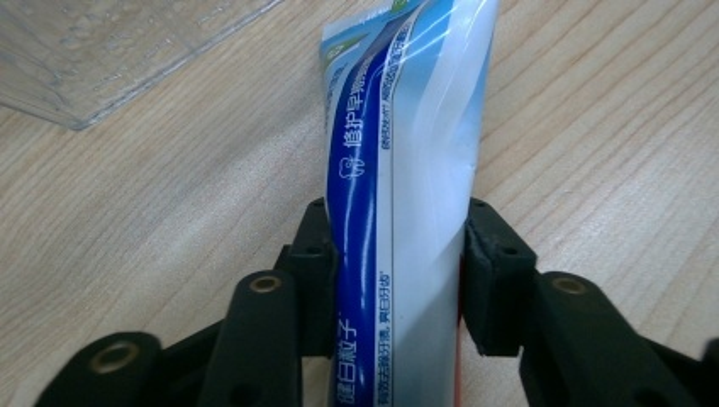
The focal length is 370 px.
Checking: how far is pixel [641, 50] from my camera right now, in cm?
12.1 cm
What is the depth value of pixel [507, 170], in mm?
116 mm
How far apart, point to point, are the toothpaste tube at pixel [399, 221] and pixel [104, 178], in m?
0.100 m
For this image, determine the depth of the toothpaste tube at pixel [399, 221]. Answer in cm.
7.5 cm
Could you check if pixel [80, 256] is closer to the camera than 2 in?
no
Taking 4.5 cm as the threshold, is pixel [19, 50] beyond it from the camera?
yes
